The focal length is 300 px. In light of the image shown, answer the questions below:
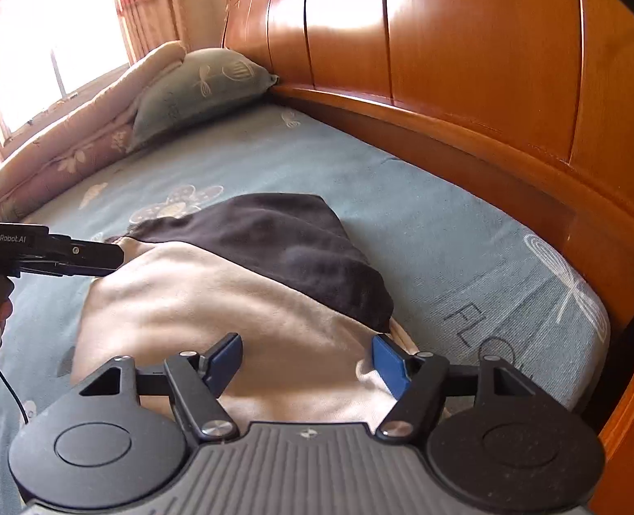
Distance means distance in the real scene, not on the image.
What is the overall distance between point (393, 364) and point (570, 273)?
0.204m

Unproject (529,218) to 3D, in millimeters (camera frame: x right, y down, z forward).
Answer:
(200, -38, 233)

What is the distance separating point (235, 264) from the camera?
193mm

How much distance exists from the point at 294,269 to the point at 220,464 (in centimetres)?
14.5

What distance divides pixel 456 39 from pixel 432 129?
0.360ft

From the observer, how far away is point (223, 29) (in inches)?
48.51

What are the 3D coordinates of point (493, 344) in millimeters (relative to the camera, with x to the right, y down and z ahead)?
(110, 53, 159)

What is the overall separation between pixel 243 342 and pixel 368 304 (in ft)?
0.218

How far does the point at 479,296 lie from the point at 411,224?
96mm

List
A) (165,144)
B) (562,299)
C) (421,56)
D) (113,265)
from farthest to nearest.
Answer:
1. (165,144)
2. (421,56)
3. (113,265)
4. (562,299)

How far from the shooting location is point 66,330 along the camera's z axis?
0.762ft

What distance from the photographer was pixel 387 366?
103 millimetres

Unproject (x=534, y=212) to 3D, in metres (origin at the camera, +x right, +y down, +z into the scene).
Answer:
(0.201, -0.043, 0.225)

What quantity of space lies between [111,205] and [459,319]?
57.9cm

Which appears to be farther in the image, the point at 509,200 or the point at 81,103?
the point at 81,103

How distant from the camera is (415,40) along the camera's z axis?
11.06 inches

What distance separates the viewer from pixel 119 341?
0.139 meters

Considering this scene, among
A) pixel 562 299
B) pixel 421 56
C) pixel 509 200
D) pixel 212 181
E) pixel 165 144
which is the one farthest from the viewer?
pixel 165 144

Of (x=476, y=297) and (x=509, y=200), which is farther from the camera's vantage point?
(x=509, y=200)

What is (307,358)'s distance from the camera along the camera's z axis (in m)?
0.133

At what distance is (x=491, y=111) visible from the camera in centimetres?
23.3

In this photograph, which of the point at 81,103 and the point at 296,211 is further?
the point at 81,103

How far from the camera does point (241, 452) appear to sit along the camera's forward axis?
48mm
